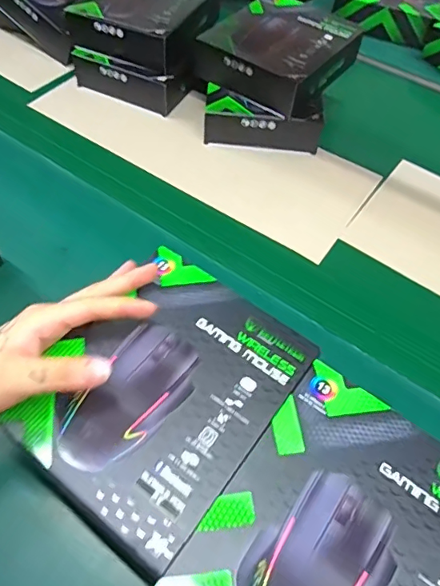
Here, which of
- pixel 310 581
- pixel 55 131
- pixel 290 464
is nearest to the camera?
pixel 310 581

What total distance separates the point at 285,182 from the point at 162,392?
38.8cm

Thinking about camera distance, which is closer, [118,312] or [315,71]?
[118,312]

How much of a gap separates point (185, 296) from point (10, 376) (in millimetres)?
141

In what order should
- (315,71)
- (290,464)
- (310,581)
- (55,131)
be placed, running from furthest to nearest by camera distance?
1. (55,131)
2. (315,71)
3. (290,464)
4. (310,581)

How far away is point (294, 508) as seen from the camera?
30.8 cm

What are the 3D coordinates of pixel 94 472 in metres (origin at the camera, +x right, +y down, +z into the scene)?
(-0.079, 0.112, 0.311)

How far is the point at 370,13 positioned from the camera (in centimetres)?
80.3

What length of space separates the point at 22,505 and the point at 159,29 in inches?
22.26

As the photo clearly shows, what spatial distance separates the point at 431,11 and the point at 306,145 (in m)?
0.37

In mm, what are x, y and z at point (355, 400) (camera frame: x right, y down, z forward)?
(94, 74, 348)

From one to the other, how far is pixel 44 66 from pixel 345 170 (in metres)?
0.47

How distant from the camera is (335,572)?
0.29 meters

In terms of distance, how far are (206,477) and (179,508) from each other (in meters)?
0.02

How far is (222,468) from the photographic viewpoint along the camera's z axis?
31.8 cm

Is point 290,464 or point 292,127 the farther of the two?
point 292,127

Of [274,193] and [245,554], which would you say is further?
[274,193]

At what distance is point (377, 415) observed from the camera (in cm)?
34.5

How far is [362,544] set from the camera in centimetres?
30.0

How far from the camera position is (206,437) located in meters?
0.33

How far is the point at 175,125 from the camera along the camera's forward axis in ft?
2.26

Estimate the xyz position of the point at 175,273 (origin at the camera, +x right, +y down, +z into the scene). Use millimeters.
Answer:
(-36, -16, 398)

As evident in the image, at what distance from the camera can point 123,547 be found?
0.29 meters
